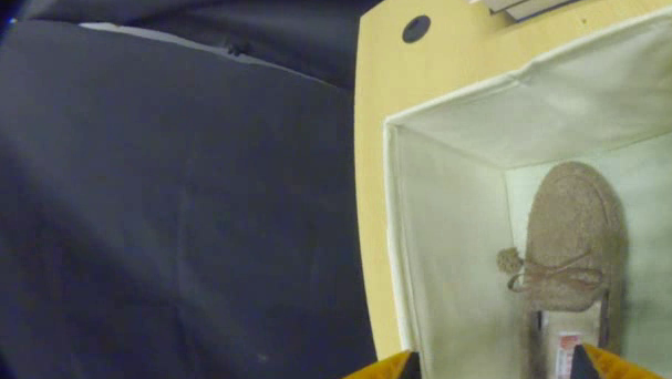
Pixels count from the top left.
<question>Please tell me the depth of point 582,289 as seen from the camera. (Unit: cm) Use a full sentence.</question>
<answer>The z-distance from the camera to point 582,289 is 20.0 cm.</answer>
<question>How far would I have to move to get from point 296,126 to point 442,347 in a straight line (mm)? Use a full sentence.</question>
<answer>From point 296,126 to point 442,347 it is 732 mm.</answer>
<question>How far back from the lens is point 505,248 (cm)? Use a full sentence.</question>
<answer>From the viewpoint of this photo, point 505,248 is 28.7 cm away.</answer>
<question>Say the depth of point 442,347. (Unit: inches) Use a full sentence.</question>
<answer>From the viewpoint of this photo, point 442,347 is 8.7 in away.</answer>
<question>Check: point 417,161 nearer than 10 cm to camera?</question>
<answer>No</answer>
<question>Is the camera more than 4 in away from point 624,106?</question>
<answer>Yes</answer>
